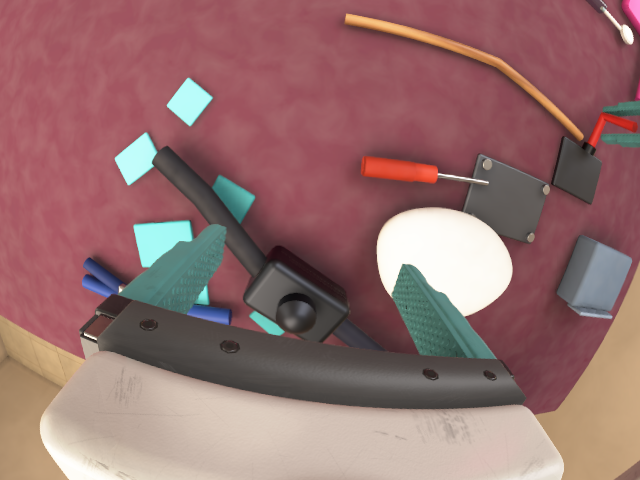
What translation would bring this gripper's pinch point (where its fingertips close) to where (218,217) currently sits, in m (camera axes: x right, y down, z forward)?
(-0.120, -0.042, 0.171)

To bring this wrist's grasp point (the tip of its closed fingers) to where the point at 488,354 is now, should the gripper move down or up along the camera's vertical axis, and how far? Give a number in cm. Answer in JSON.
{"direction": "down", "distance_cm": 3.1}

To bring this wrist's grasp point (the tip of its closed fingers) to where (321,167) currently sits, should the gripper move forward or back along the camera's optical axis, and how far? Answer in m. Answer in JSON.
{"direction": "forward", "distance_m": 0.205}

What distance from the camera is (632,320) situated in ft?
3.04

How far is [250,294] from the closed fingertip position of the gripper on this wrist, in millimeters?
209

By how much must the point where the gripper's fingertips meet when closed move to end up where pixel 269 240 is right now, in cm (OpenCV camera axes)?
(-6.6, -1.4, 23.5)

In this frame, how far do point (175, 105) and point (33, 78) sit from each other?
0.34 metres

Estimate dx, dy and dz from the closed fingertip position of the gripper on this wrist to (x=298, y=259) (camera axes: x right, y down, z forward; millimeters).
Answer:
(-24, 12, 224)

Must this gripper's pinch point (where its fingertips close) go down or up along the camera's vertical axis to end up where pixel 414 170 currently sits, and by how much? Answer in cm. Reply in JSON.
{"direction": "up", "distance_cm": 10.1}

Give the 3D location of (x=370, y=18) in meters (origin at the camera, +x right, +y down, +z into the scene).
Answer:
(0.065, -0.287, 0.315)

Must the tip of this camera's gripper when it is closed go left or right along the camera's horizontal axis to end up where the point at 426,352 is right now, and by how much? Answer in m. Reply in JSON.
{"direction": "right", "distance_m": 0.055}

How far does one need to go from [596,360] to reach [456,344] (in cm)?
191.1

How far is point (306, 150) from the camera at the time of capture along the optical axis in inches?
15.07

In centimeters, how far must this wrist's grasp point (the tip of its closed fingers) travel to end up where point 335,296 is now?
21.2

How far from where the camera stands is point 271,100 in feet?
1.18

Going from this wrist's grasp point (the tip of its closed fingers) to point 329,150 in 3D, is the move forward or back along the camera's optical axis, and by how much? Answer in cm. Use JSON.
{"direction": "forward", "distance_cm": 19.9}

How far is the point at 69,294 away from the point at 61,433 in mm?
613

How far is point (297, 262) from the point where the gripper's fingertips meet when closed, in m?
0.21

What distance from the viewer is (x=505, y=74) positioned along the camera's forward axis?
34.5 cm

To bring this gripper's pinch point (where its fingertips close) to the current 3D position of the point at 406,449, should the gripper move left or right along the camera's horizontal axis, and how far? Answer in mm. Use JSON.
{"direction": "right", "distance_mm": 21}
